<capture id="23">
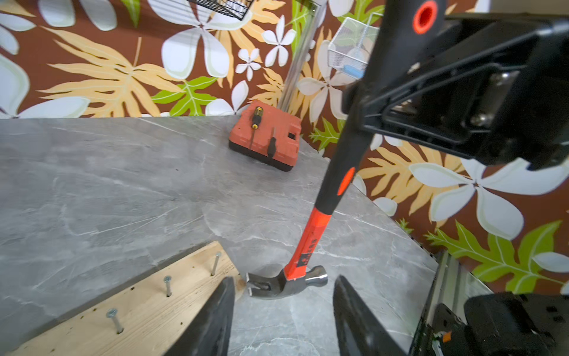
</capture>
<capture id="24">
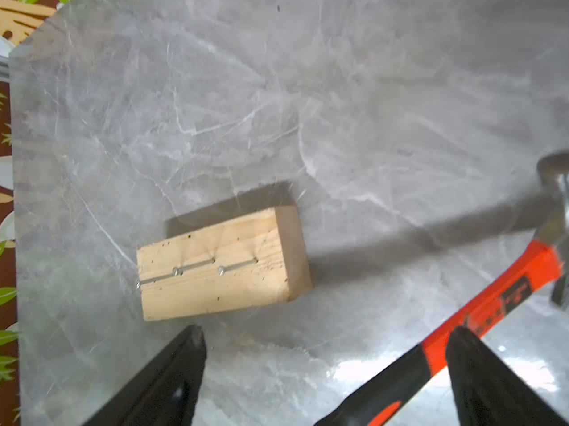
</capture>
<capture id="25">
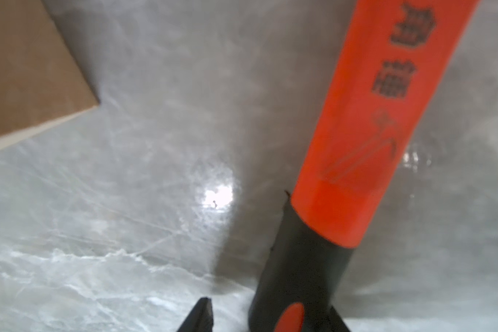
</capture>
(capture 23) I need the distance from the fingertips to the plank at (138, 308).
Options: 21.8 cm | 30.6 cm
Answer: 21.8 cm
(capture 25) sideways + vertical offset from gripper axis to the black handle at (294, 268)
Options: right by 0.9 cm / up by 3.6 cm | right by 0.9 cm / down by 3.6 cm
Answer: right by 0.9 cm / up by 3.6 cm
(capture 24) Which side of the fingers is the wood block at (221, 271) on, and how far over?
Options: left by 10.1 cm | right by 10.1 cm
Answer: left by 10.1 cm
